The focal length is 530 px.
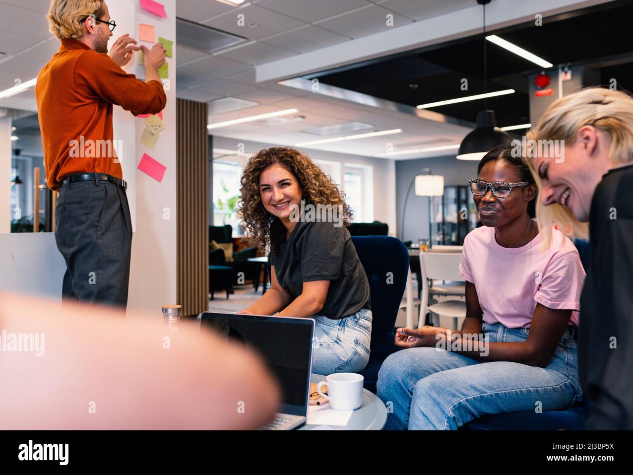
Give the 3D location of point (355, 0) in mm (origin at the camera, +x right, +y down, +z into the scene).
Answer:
(313, -1881, 4207)

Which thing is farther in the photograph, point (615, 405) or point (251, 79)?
point (251, 79)

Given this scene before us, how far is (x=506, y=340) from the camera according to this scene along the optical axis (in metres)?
1.63

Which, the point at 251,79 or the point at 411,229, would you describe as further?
the point at 411,229

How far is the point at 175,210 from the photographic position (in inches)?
98.1

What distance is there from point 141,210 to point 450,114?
723 cm

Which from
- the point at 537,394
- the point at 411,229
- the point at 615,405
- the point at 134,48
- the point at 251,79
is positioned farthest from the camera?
the point at 411,229

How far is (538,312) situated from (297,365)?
2.47ft

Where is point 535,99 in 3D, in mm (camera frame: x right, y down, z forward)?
(2397, -1515, 5795)

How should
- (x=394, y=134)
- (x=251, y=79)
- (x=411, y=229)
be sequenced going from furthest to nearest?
(x=411, y=229), (x=394, y=134), (x=251, y=79)

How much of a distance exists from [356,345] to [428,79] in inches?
213

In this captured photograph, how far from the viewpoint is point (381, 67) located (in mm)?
5895

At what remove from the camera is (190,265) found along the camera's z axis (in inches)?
256

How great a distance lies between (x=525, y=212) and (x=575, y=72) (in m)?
4.77

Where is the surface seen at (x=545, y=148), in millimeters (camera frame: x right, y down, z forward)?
(448, -174, 1034)

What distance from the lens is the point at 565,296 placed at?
4.74 feet

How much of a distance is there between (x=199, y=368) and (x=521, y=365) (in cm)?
95

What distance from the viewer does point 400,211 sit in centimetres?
1378

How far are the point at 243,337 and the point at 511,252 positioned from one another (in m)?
0.93

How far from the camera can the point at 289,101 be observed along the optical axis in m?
7.11

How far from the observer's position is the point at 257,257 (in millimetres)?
8171

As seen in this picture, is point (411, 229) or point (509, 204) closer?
point (509, 204)

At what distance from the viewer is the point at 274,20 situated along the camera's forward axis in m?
4.58
